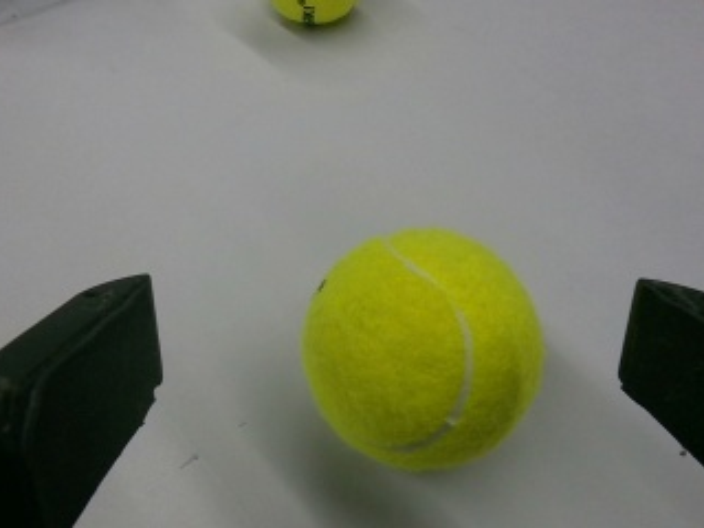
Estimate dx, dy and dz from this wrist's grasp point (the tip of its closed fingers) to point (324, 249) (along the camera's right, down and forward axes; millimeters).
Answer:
(-19, -12, 82)

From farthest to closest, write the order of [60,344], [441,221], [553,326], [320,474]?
1. [441,221]
2. [553,326]
3. [320,474]
4. [60,344]

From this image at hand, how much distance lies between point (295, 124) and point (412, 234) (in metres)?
0.127

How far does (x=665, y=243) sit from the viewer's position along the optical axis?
20.1 centimetres

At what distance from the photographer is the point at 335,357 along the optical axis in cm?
11.3

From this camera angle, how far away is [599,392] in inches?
6.59

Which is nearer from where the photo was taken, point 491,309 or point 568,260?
point 491,309

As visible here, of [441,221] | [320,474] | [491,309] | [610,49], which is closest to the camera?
[491,309]

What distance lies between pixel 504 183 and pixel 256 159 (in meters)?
0.113

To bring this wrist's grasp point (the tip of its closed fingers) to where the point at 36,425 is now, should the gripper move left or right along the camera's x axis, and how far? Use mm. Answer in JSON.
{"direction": "left", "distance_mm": 46}

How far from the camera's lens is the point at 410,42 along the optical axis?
0.267 metres

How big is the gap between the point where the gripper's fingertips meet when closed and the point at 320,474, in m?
0.073

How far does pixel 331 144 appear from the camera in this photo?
225 mm

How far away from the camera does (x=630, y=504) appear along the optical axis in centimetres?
14.9

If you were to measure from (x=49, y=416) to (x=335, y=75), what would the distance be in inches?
8.96

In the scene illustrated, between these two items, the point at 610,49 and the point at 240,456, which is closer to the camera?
the point at 240,456

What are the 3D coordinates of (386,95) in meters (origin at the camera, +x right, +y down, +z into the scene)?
(0.017, -0.086, 0.244)

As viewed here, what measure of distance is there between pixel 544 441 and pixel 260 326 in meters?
0.105

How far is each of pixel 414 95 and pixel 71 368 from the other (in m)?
0.219

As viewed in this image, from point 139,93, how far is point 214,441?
0.178 metres

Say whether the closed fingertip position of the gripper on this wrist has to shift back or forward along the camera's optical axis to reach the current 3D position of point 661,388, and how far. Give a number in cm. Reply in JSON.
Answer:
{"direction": "back", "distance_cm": 3.0}

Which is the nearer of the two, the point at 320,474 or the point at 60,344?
the point at 60,344

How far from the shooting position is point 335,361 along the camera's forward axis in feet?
0.372

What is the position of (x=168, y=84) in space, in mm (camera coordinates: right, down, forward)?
(-94, -92, 244)

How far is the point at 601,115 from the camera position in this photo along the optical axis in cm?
24.1

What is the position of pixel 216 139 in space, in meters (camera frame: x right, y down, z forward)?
(-0.064, -0.059, 0.224)

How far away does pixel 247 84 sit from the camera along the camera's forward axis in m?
0.245
